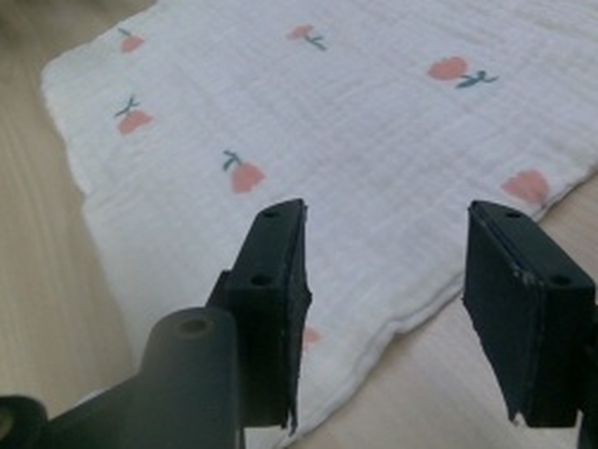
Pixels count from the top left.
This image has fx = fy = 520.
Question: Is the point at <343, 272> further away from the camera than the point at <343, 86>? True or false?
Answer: False

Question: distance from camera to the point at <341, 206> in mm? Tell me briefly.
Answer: Somewhere near 193 millimetres.

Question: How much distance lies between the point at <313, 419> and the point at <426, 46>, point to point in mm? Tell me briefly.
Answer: Estimated: 170 millimetres.

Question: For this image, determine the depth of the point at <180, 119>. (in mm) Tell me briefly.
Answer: Looks like 254 millimetres.

